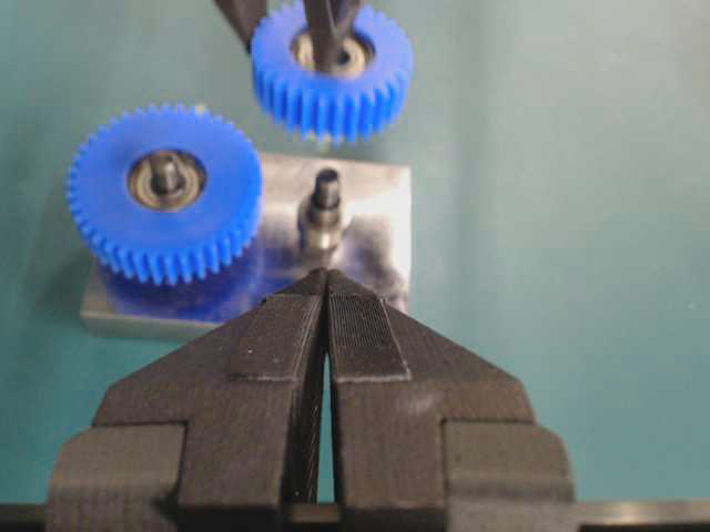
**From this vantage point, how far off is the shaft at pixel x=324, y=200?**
292mm

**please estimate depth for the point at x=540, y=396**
333mm

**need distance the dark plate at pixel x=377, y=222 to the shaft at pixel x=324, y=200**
62mm

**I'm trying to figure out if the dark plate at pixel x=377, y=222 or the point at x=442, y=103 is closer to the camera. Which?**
the dark plate at pixel x=377, y=222

